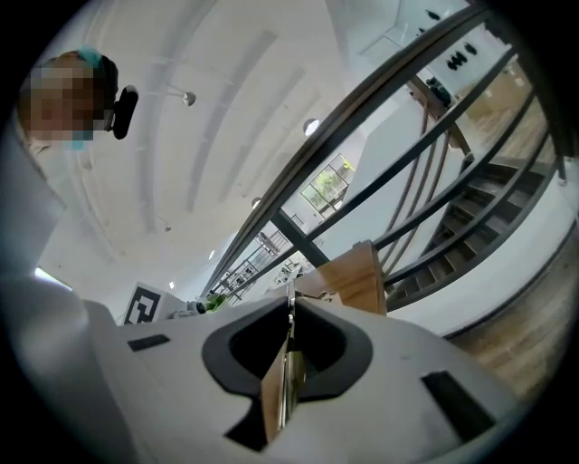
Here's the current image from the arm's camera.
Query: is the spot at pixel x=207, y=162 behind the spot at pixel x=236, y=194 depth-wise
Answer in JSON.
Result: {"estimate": false}
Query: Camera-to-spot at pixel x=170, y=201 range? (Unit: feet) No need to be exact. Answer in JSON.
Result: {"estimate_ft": 11}
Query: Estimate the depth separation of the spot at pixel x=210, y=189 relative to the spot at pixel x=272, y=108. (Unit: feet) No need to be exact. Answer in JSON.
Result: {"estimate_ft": 4}
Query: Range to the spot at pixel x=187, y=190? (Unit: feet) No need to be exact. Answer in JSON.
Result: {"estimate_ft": 12}
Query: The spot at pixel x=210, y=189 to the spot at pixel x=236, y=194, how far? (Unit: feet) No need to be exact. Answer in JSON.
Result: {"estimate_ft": 5}
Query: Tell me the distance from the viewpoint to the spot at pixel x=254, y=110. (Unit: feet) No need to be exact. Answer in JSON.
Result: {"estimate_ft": 10}
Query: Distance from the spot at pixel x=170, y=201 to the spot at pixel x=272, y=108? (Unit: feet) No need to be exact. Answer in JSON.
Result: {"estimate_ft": 14}
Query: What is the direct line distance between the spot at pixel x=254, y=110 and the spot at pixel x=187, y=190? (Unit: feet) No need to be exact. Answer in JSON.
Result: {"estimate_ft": 11}
